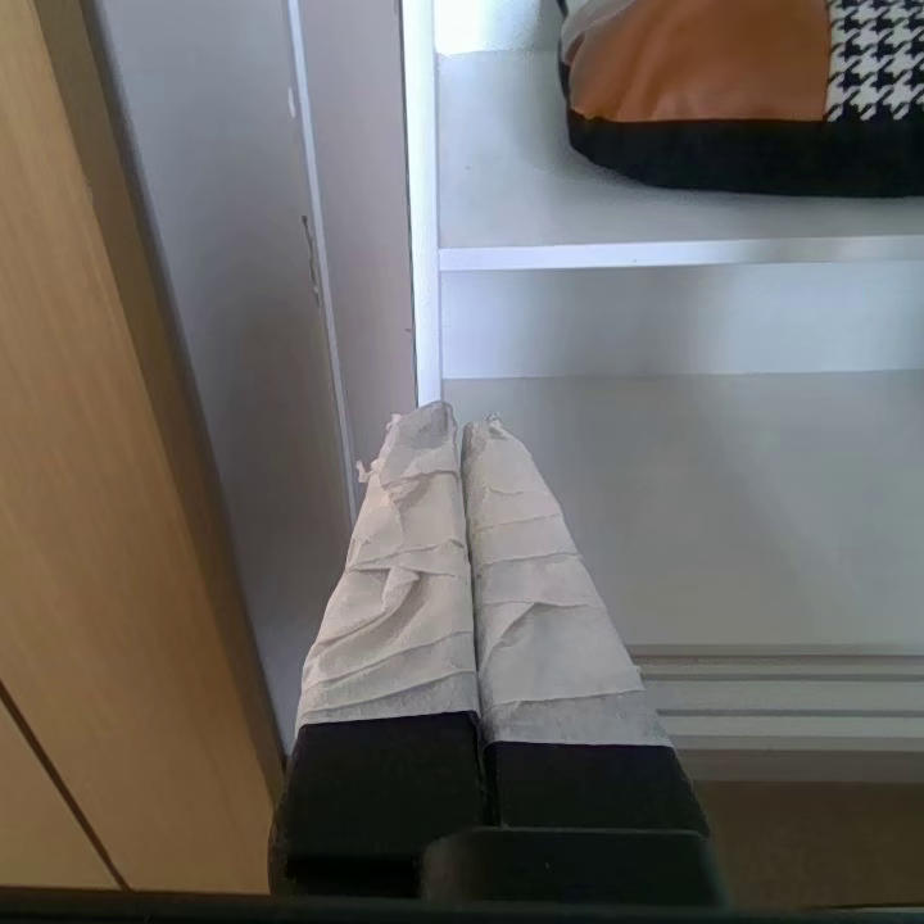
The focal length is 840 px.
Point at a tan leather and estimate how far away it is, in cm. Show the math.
Position in the image: (685, 59)
Opposite edges: (570, 60), (829, 60)
Apparent span = 829 - 570 = 259 px
Real span ≈ 16.6 cm
Distance = focal length × real span / apparent span = 840 × 16.6 / 259 = 53.8 cm
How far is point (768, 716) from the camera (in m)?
0.784
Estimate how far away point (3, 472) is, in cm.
44.0
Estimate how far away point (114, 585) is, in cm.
50.2
